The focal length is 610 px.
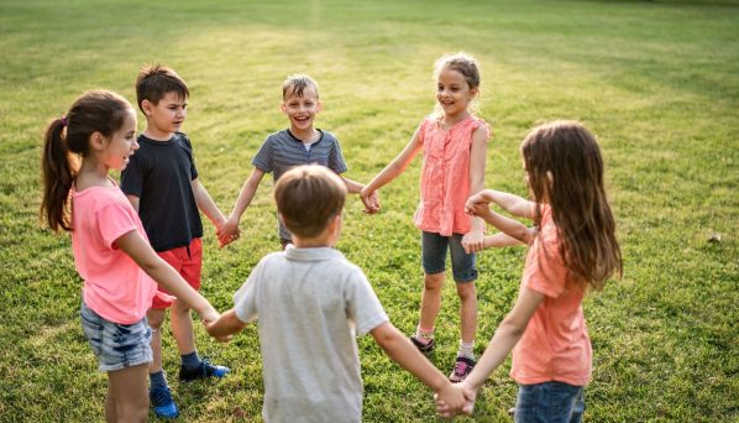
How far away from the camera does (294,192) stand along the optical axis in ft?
6.96

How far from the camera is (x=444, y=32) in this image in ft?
67.5

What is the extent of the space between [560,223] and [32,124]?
919 cm

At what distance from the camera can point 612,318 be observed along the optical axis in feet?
15.2

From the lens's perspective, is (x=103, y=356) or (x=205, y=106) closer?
(x=103, y=356)

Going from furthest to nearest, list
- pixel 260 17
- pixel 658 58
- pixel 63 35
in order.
1. pixel 260 17
2. pixel 63 35
3. pixel 658 58

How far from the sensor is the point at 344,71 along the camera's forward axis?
13.9 meters

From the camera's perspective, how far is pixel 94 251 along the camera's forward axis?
2.63 metres

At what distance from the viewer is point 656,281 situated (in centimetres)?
513

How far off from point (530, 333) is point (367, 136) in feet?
21.7

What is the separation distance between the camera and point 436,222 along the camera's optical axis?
389 cm

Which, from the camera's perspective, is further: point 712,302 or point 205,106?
point 205,106

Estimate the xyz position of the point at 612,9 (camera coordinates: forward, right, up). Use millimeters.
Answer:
(29927, 11966, 9963)

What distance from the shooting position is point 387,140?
8.78 metres

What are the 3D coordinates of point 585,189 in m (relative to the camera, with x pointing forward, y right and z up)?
(2.39, 0.84, 0.09)

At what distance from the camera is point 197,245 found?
147 inches

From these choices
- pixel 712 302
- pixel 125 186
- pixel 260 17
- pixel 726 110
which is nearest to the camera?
pixel 125 186

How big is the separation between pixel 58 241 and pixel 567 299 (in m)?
4.96

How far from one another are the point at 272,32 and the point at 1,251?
15871 mm

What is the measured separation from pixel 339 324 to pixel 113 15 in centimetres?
2636

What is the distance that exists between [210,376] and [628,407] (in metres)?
2.60

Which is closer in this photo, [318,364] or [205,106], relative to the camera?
[318,364]

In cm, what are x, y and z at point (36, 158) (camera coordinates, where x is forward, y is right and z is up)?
(773, -426, 67)
